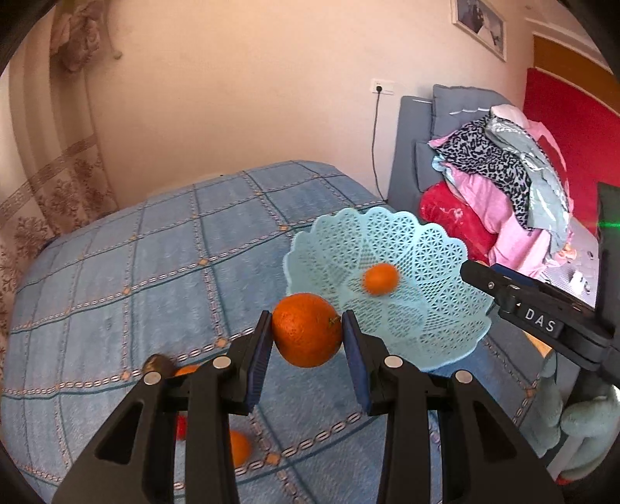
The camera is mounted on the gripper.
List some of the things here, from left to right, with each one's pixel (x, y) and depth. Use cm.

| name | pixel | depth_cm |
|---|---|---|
| dark brown round fruit | [161, 364] | 17.9 |
| white wall socket | [387, 86] | 110.2 |
| light blue plastic basket | [433, 319] | 22.4 |
| leopard print cloth | [469, 149] | 106.4 |

